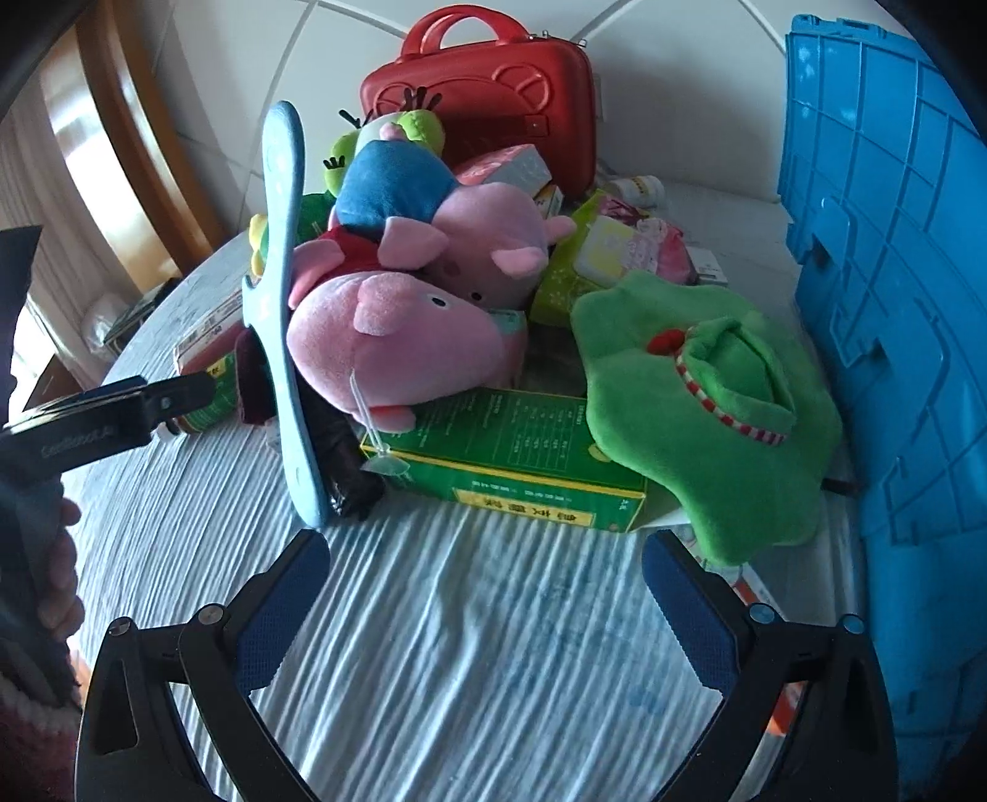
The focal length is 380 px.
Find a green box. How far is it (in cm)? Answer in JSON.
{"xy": [512, 457], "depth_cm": 18.4}
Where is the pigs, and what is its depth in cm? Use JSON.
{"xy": [420, 334], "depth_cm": 17.2}
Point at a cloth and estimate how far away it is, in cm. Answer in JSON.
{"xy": [482, 679], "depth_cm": 16.8}
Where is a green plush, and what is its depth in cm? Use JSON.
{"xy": [710, 395], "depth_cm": 17.0}
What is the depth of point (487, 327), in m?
0.200
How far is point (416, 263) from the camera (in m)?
0.213
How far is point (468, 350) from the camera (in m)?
0.192
